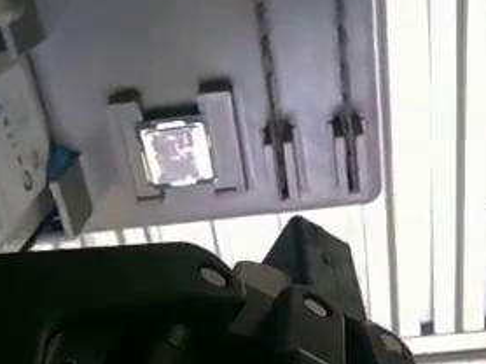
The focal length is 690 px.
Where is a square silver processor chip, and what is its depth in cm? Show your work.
Location: (173, 144)
Opposite edges: (171, 119), (181, 186)
Apparent span = √((181 - 171)² + (186 - 119)²) = 68 px
True span ≈ 3.6 cm
Distance from the camera = focal length × true span / apparent span = 690 × 3.6 / 68 = 36.5 cm
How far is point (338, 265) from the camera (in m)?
0.149
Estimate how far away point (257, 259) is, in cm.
41.1
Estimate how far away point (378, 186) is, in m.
0.377
